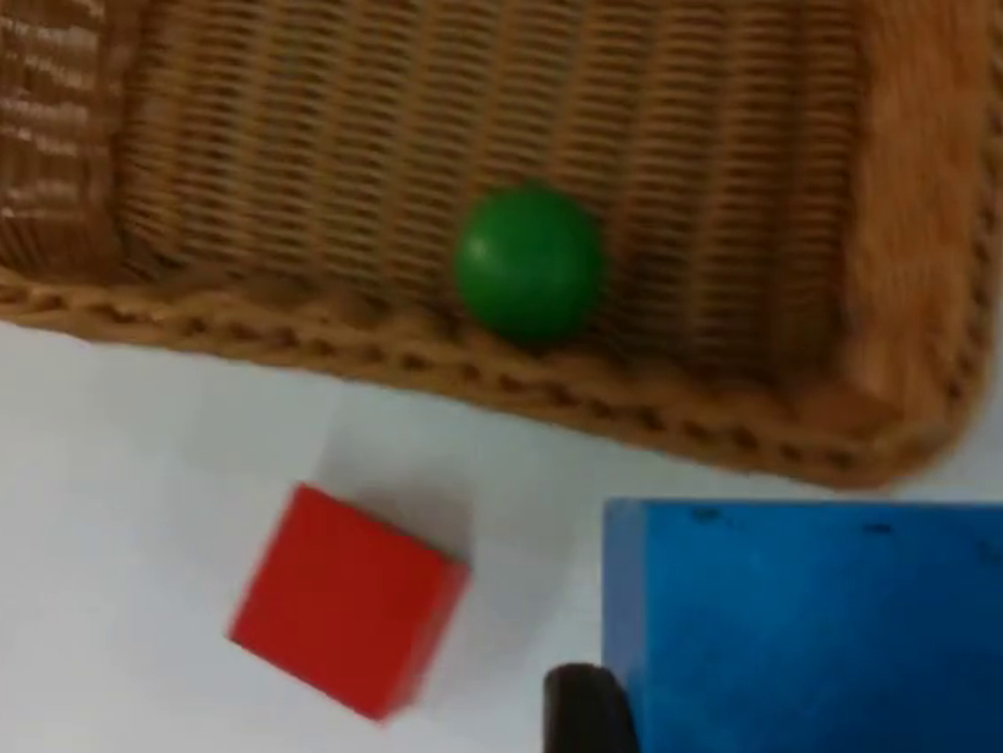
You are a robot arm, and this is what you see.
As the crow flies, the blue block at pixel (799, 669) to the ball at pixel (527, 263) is 8 inches.
